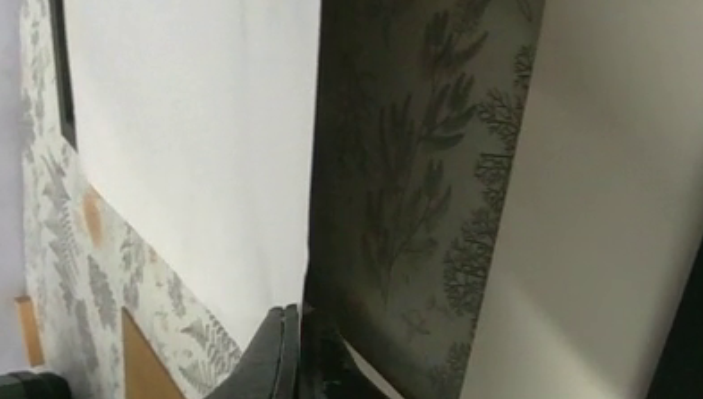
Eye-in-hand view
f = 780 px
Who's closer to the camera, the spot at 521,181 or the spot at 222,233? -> The spot at 521,181
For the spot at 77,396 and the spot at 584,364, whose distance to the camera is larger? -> The spot at 77,396
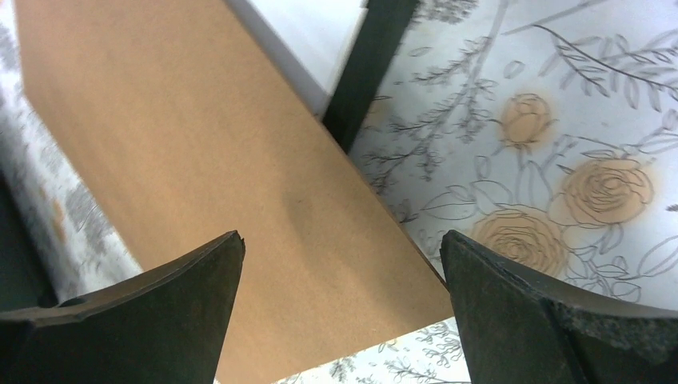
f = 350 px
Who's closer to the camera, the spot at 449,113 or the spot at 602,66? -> The spot at 602,66
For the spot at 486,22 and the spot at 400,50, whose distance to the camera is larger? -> The spot at 400,50
